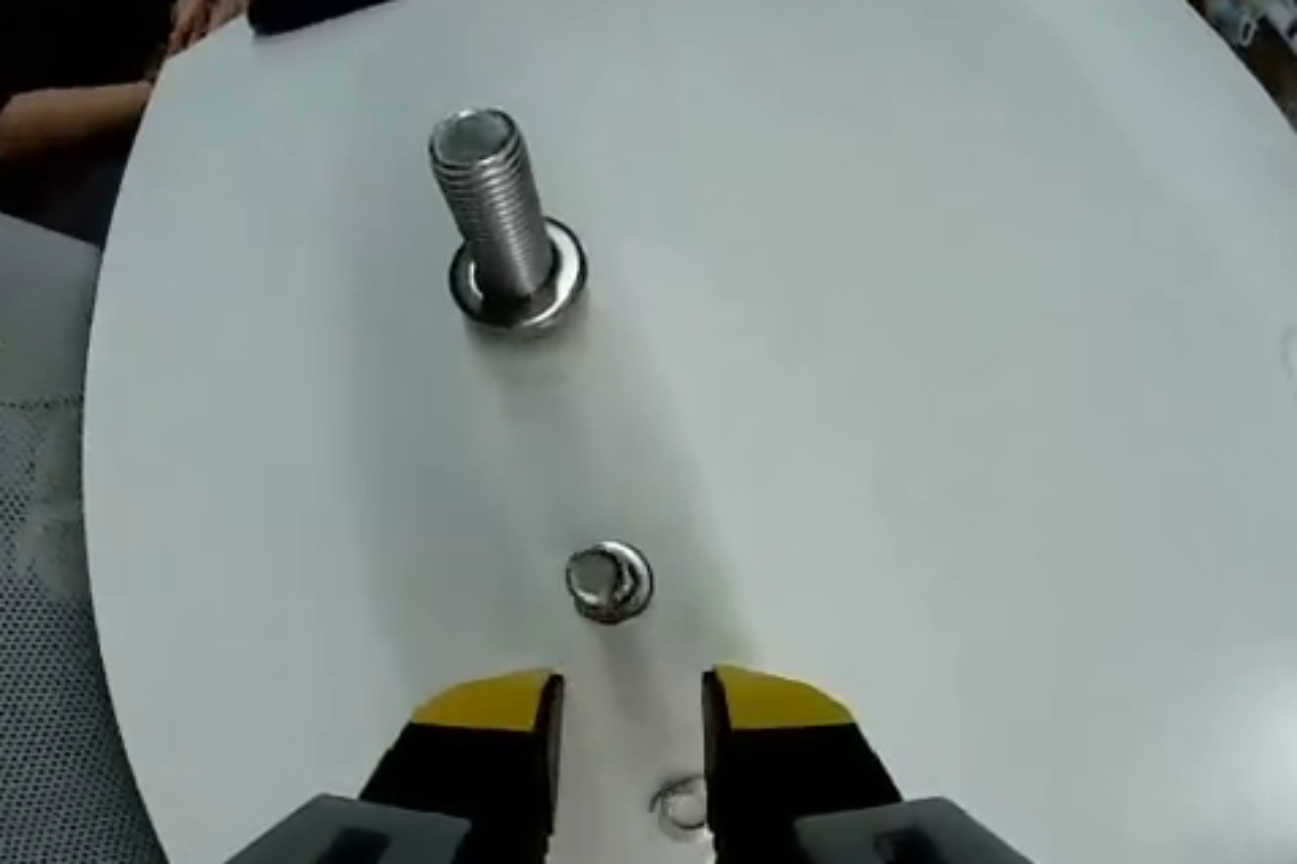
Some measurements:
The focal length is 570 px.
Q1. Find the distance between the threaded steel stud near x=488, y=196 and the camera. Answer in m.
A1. about 0.111 m

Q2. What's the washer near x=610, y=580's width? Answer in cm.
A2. about 2.1 cm

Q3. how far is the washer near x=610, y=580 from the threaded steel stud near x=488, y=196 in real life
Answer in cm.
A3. about 9.4 cm

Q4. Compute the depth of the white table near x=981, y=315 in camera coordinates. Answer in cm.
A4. about 15.8 cm

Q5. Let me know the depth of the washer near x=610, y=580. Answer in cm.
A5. about 13.8 cm

